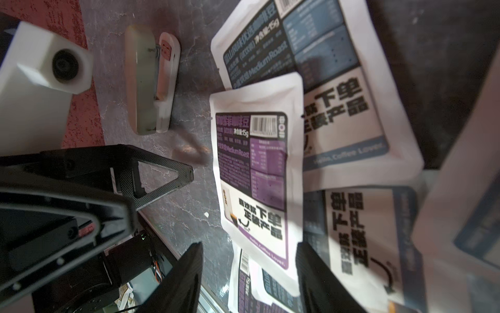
<question>Is the sign of range_to(the stapler at x=145, y=81) minus range_to(the purple pouch at x=254, y=162) negative or positive?</question>
<answer>positive</answer>
<question>To check whether a tray fits between them, you run a ruler from the stapler at x=145, y=81 toward the purple pouch at x=254, y=162. Which way in the picture does it point, right or left?</question>
<answer>right</answer>
<question>To get the stapler at x=145, y=81 sliding toward the purple pouch at x=254, y=162, which side of it do I hit, right or left, camera view?</question>
<answer>left</answer>
<question>Viewing this photo on a small screen that starts at the top and scrolls down, which of the purple pouch at x=254, y=162 or the stapler at x=145, y=81 comes into view first?</question>
<answer>the stapler</answer>
<question>Suppose a leash fixed at the camera lets a toy go as far as the purple pouch at x=254, y=162 at most. Could the toy get to the stapler at x=145, y=81?</question>
<answer>no</answer>
